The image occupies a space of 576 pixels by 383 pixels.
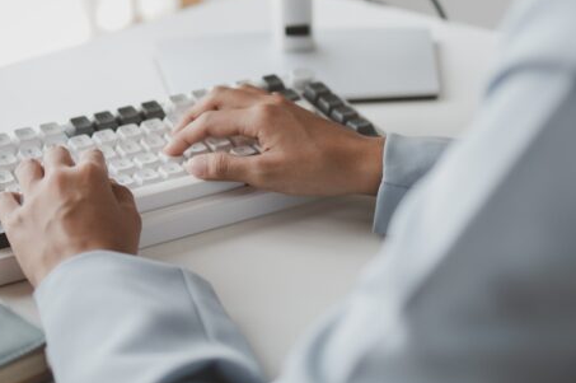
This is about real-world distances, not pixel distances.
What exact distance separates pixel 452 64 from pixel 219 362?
0.65 m

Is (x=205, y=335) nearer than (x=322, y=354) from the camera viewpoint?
No

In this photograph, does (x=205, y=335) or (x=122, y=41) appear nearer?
(x=205, y=335)

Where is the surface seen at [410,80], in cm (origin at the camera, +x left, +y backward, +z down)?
(-12, -115, -11)

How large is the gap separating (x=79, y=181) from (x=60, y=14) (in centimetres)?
144

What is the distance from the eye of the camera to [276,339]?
77 centimetres

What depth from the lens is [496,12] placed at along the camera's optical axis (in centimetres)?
204

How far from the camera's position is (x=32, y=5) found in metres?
2.14

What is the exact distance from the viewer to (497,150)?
44cm

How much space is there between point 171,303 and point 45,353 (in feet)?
0.30

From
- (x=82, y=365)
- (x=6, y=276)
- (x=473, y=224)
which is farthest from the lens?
(x=6, y=276)

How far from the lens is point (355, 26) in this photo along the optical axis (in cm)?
129

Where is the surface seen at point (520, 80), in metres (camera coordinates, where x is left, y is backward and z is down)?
(-0.09, -0.45, -0.04)

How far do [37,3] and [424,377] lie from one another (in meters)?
1.81

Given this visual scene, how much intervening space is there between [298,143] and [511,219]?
1.58 feet

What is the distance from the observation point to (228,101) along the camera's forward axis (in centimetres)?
96

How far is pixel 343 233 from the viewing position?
89cm

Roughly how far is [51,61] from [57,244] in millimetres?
485

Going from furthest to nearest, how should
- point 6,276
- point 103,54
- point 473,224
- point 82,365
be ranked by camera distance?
point 103,54
point 6,276
point 82,365
point 473,224

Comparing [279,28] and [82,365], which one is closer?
[82,365]

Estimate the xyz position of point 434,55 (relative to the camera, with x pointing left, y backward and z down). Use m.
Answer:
(-0.15, -1.21, -0.14)

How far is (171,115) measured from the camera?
967 millimetres

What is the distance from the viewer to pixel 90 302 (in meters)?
0.67
